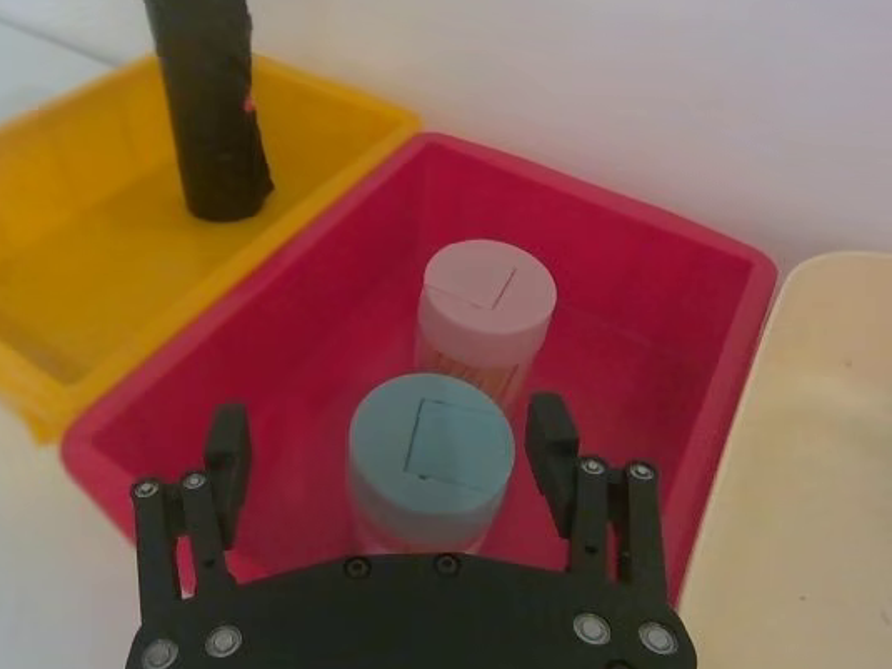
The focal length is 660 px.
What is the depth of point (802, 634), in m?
0.24
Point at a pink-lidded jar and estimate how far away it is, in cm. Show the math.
Pixel: (486, 306)
Opposite edges: (423, 289), (542, 342)
Span in pixels = √((542 - 423)² + (342 - 289)²) = 130 px
True span ≈ 4.7 cm
Distance = focal length · true span / span in pixels = 660 · 4.7 / 130 = 23.9 cm
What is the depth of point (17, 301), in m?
0.34
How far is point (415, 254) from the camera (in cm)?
37.4
